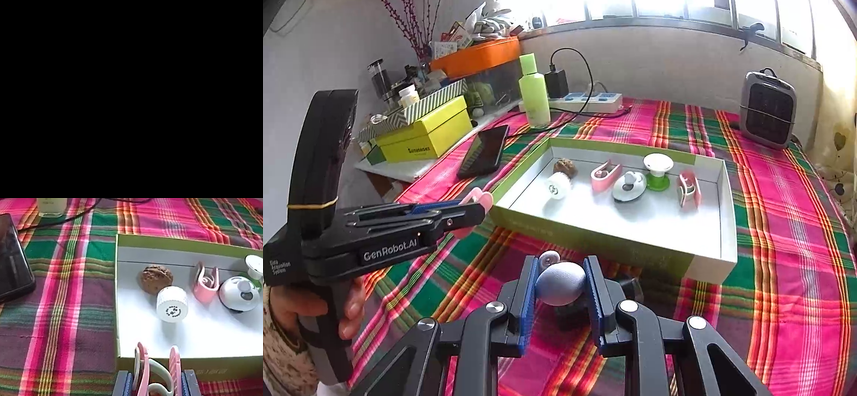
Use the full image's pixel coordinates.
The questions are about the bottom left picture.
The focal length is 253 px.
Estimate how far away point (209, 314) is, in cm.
24.0
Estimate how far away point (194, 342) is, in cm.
21.5
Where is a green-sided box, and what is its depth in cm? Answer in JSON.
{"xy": [220, 363], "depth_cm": 16.8}
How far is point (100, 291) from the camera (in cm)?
23.7
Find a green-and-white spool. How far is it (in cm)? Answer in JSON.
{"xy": [258, 268], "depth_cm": 25.4}
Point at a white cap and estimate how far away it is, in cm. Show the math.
Position in the image: (171, 308)
Opposite edges: (172, 285), (172, 322)
Size in the image = 322 - 285 = 37 px
True size ≈ 3.2 cm
Depth = focal length * true size / size in the image = 253 * 3.2 / 37 = 21.9 cm
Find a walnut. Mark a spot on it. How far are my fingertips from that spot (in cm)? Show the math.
Where the fingertips would meet: at (154, 379), depth ≈ 13.1 cm
Walnut: at (155, 279), depth ≈ 22.9 cm
Forward = object depth - fingertip depth = 22.9 - 13.1 = 9.8 cm
Right of the fingertips ≈ 0.1 cm
Down from the fingertips ≈ -6.6 cm
Total distance = sqrt(forward^2 + right^2 + down^2) = sqrt(9.8^2 + 0.1^2 + (-6.6)^2) = 11.8 cm
